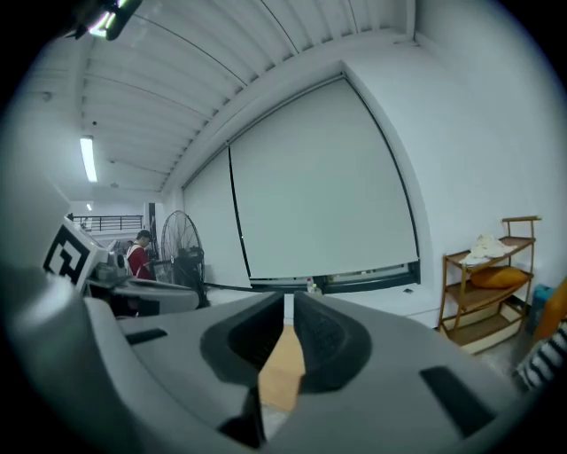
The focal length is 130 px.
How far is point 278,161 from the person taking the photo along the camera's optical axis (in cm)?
135.3

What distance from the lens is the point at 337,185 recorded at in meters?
1.096

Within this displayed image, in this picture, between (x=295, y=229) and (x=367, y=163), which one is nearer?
(x=367, y=163)

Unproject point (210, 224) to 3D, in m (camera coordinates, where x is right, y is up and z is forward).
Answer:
(-1.238, 0.021, 1.981)

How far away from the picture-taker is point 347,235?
1.073 meters

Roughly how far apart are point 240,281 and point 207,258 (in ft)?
2.817

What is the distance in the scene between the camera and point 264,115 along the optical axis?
1418 millimetres

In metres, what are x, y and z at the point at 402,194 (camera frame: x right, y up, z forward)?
(0.905, 0.248, 0.856)

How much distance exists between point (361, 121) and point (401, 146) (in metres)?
0.490

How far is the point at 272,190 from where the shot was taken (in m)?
1.399

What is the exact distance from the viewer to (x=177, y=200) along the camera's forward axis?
2.464 metres

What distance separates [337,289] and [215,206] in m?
1.971

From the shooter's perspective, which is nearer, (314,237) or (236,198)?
(314,237)

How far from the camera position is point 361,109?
0.932m

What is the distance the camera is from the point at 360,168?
1000mm

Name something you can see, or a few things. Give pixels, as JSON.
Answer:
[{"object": "tabletop", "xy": [283, 363]}]

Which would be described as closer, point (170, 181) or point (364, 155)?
point (364, 155)

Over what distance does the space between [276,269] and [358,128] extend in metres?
1.600
